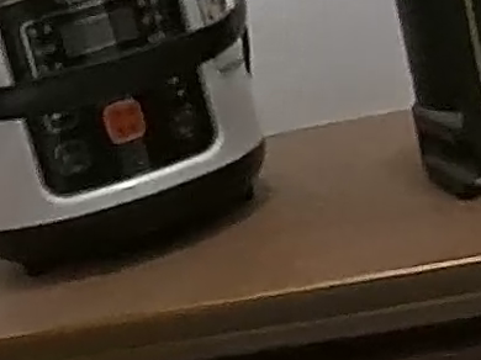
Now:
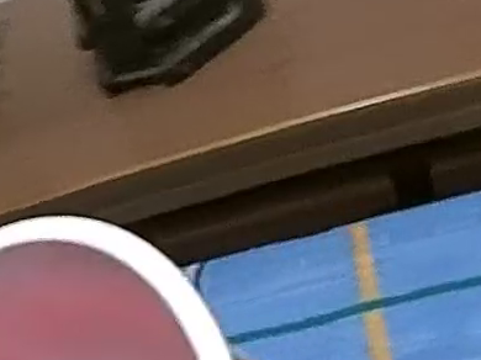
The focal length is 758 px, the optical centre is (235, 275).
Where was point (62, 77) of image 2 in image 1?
[387, 186]
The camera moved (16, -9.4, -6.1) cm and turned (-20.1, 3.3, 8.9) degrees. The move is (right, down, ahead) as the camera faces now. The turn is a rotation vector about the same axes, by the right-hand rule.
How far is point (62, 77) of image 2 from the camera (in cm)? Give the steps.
Same point in image 1: (387, 186)
Lens distortion: too large to triangulate
Estimated depth ≈ 49.0 cm
